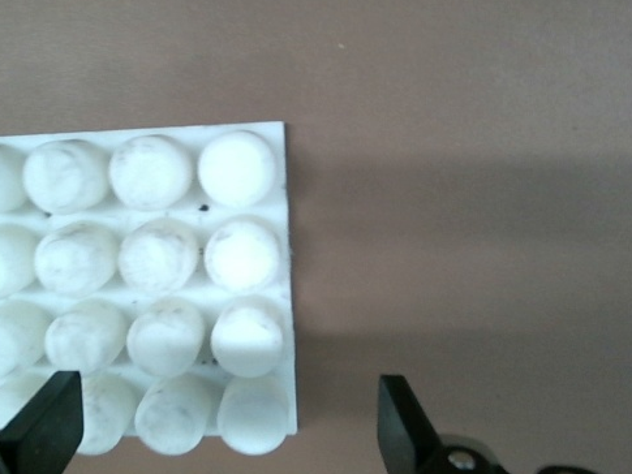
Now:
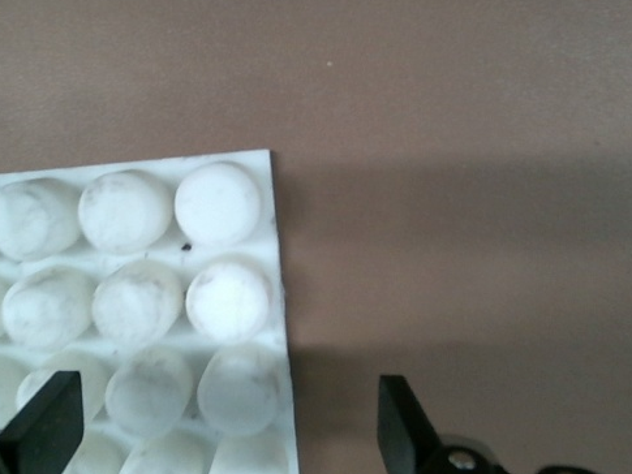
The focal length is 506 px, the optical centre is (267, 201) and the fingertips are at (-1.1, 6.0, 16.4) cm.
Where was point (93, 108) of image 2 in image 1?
[121, 77]
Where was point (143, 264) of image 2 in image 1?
[166, 222]
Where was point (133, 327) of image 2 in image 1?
[156, 276]
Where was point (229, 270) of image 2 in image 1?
[246, 227]
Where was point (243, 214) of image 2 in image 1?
[259, 178]
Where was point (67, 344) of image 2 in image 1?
[92, 292]
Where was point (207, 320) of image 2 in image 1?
[223, 272]
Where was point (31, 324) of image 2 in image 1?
[62, 272]
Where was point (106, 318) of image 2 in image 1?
[131, 268]
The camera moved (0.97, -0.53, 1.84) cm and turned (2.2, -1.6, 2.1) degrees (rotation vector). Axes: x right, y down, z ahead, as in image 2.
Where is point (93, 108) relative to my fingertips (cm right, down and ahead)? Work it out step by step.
Same point in image 1: (121, 77)
Lens distortion: small
Corrected for the turn = (121, 77) rotated by (-2.2, 1.6, -2.1) degrees = (133, 103)
Parallax in x = 133 - 93 = 40 px
Pixels from centre = 133 - 267 = -134 px
Depth = (focal length · move right - pixels from centre · move ahead) / parallax = (506 · 0.97 - (-134) · 1.84) / 40 = (490.82 - (-246.56)) / 40 = 737.38 / 40 = 18.4 cm
Right of the camera = (x - centre x) · depth / focal length = (93 - 267) · 18.4 / 506 = -6.3 cm
Down from the camera = (y - centre y) · depth / focal length = (108 - 201) · 18.4 / 506 = -3.4 cm
From the fingertips = (right, down, depth) - fingertips = (-6.3, -3.4, 18.4) - (-1.1, 6.0, 16.4) = (-5.2, -9.4, 2.0) cm
Would the fingertips close on that exact spot? no
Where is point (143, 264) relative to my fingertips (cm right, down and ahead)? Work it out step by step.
Same point in image 1: (166, 222)
Lens distortion: small
Corrected for the turn = (166, 222) rotated by (-2.2, 1.6, -2.1) degrees = (182, 245)
Parallax in x = 182 - 143 = 39 px
Pixels from centre = 182 - 267 = -85 px
Depth = (focal length · move right - pixels from centre · move ahead) / parallax = (506 · 0.97 - (-85) · 1.84) / 39 = (490.82 - (-156.4)) / 39 = 647.22 / 39 = 16.6 cm
Right of the camera = (x - centre x) · depth / focal length = (143 - 267) · 16.6 / 506 = -4.1 cm
Down from the camera = (y - centre y) · depth / focal length = (264 - 201) · 16.6 / 506 = 2.1 cm
From the fingertips = (right, down, depth) - fingertips = (-4.1, 2.1, 16.6) - (-1.1, 6.0, 16.4) = (-3.0, -3.9, 0.2) cm
Would the fingertips close on that exact spot? no
